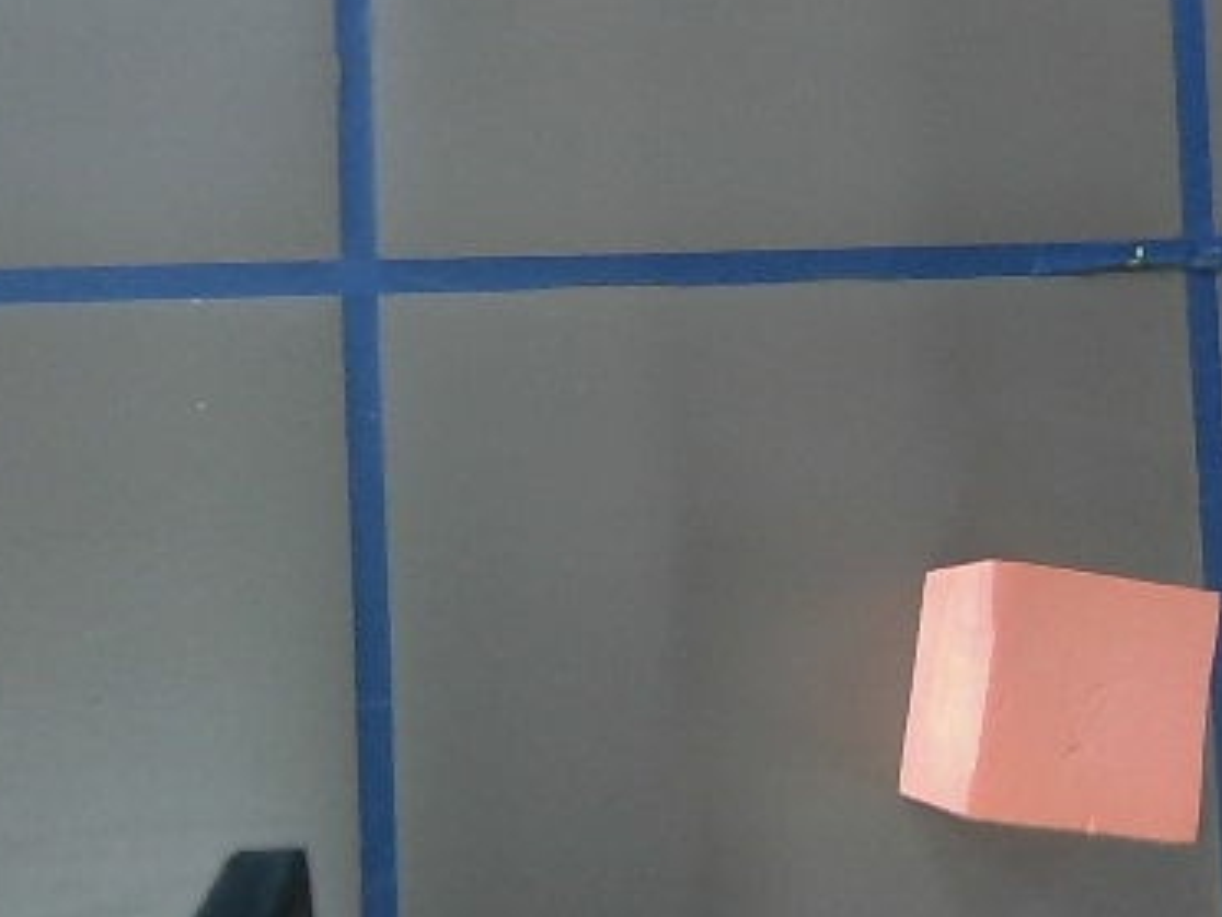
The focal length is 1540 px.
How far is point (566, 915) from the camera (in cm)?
41.4
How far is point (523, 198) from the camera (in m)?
0.430
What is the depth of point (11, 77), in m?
0.419
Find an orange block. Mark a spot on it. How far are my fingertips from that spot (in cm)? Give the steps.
Where the fingertips would meet: at (771, 894), depth ~ 15.9 cm
Orange block: at (1062, 681), depth ~ 37.0 cm
Forward = object depth - fingertip depth = 37.0 - 15.9 = 21.1 cm
Right of the fingertips ~ 8.5 cm
Down from the fingertips ~ 0.0 cm
Total distance = sqrt(forward**2 + right**2 + down**2) = sqrt(21.1**2 + 8.5**2 + 0.0**2) = 22.7 cm
